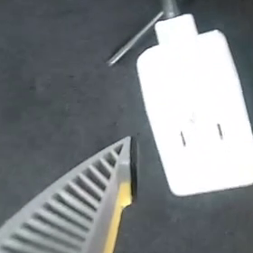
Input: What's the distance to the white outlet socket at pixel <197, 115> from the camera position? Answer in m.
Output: ~0.118 m
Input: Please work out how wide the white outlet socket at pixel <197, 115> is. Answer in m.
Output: ~0.028 m
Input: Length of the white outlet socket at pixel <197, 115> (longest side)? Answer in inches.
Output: ~2.1 in
